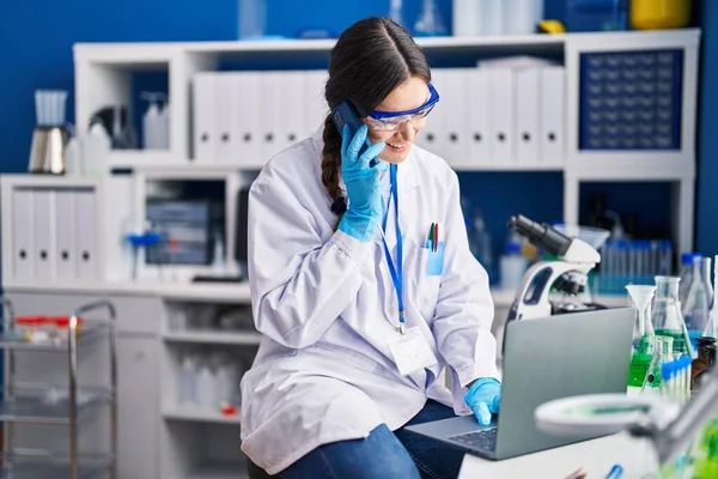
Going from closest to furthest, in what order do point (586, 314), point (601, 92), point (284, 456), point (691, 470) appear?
1. point (691, 470)
2. point (586, 314)
3. point (284, 456)
4. point (601, 92)

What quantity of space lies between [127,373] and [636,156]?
1904mm

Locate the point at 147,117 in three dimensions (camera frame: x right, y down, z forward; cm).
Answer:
(-80, -46, 359)

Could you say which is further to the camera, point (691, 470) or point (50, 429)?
point (50, 429)

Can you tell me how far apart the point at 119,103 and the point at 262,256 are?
2.15 metres

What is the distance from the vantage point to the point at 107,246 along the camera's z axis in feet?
11.2

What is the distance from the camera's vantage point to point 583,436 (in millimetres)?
1364

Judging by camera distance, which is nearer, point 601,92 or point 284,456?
point 284,456

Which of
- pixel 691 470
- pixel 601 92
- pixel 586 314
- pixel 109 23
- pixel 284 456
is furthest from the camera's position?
pixel 109 23

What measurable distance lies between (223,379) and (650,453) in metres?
2.40

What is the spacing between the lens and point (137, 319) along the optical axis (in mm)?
3326

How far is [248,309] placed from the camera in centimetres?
348

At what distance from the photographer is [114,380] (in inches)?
130

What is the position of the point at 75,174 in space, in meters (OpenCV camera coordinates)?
(-1.04, -0.24, 3.49)

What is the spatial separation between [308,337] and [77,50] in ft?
7.21

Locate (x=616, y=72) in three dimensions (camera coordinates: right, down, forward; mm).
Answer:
(858, -555, 3156)

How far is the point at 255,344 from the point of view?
337cm

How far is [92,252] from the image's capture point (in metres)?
3.41

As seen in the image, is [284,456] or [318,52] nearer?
[284,456]

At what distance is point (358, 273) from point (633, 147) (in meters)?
1.70

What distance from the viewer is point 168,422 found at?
337cm

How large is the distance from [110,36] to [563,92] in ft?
6.03

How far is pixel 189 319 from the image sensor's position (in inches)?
136
